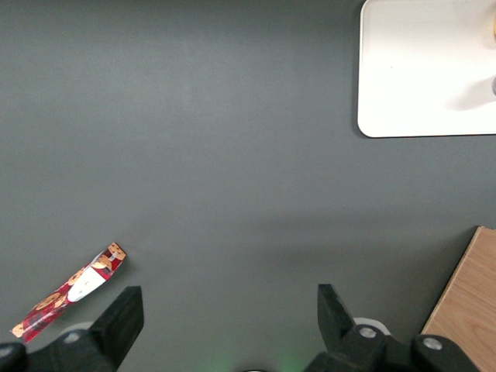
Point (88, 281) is 9.2cm above the table.
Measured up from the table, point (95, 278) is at 8.9cm.
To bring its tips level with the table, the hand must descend 46.9cm.
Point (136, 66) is 0.0cm above the table.
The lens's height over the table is 62.1cm.
